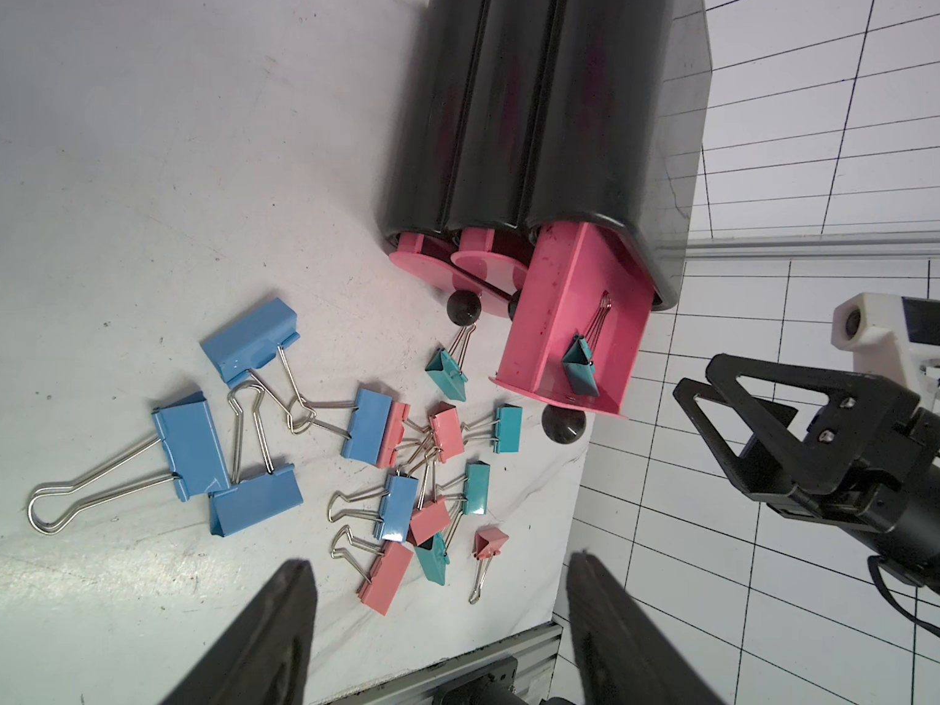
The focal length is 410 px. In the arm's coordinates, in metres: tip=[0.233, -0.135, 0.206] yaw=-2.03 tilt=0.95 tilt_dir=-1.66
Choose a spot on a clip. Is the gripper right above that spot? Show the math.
Clip: pixel (185, 432)
Going straight down, the gripper lands at: (129, 405)
Gap right in the picture ~ 0.020 m
Gap up in the picture ~ -0.017 m
Picture right, in the arm's axes = (cos(yaw), sin(yaw)) = (cos(-2.03), sin(-2.03)) = (-0.443, -0.896)
Picture up, in the arm's axes = (-sin(yaw), cos(yaw)) = (0.896, -0.443)
Move = gap right * picture right + gap up * picture up = 0.020 * (-0.443, -0.896) + (-0.017) * (0.896, -0.443) = (-0.024, -0.010) m
Target = tip + move = (0.233, -0.135) + (-0.024, -0.010) = (0.209, -0.145) m
Distance to move = sqrt((-0.024)**2 + (-0.010)**2) = 0.026 m
Lined up (within 0.02 m)? 0.026 >= 0.02, so no
